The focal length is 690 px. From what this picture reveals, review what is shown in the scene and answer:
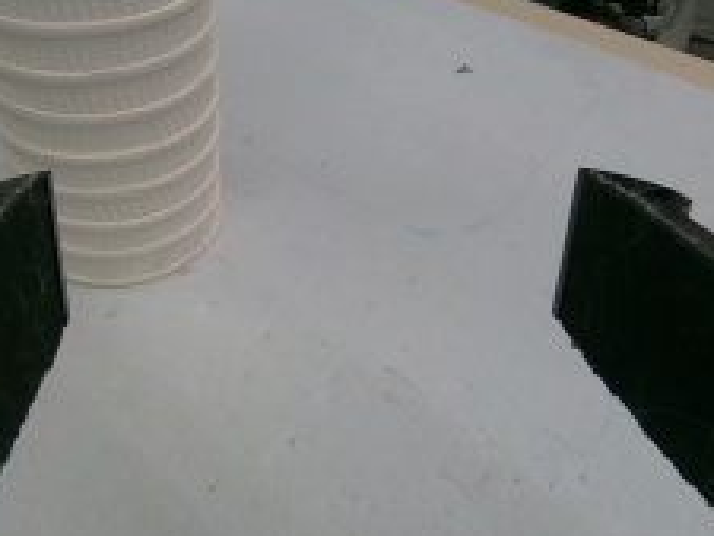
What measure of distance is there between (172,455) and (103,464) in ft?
0.068

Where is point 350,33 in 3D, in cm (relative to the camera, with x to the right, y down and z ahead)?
(-0.5, -13.5, 39.6)

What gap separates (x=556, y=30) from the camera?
453 millimetres

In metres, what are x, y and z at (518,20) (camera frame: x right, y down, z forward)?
(0.095, -0.148, 0.426)

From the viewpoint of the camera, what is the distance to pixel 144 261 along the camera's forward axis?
0.240m

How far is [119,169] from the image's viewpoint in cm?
21.0

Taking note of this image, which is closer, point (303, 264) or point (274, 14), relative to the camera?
point (303, 264)

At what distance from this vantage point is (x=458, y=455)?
218 mm

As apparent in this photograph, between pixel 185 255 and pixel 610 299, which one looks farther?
pixel 185 255

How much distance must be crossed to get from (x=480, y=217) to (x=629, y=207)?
0.194 meters

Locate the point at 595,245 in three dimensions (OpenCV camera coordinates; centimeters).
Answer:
(3.5, -0.3, 11.0)

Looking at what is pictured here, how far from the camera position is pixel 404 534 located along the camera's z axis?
0.650 feet

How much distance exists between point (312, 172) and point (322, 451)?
0.135 meters

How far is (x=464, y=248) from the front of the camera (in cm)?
28.1

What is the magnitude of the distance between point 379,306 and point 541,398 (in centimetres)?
6.2

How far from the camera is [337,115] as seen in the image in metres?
0.337

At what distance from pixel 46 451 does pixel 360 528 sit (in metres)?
0.095

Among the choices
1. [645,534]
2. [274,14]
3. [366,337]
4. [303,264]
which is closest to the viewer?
[645,534]

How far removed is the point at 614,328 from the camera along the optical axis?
4.17 inches

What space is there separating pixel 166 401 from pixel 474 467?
0.097m

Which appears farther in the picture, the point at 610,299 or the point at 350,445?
the point at 350,445

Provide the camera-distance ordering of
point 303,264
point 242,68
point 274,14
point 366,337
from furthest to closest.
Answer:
point 274,14, point 242,68, point 303,264, point 366,337

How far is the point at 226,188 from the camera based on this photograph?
11.45 inches
